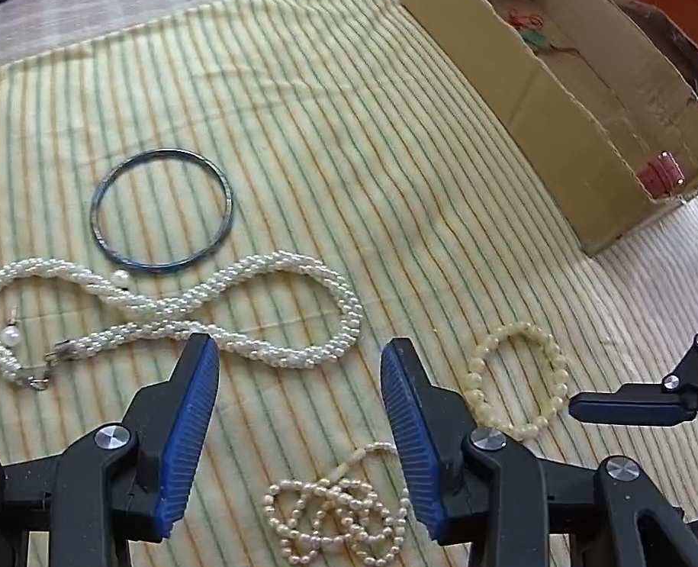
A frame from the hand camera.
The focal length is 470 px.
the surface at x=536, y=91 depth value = 25 cm
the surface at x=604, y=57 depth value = 34 cm
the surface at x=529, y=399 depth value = 22 cm
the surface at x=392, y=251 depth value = 23 cm
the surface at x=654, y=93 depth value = 32 cm
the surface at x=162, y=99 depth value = 23 cm
